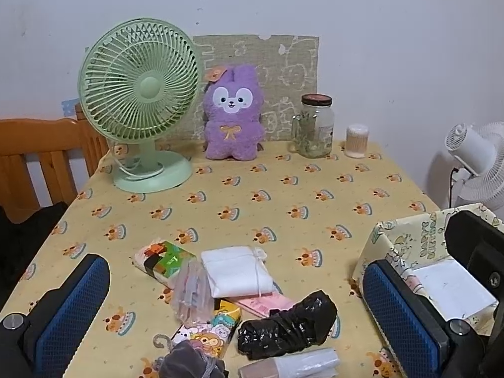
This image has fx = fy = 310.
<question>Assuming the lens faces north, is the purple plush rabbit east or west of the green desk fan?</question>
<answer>east</answer>
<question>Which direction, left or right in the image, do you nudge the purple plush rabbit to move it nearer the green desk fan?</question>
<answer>left</answer>
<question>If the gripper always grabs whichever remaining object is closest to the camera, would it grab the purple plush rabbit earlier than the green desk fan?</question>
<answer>no</answer>
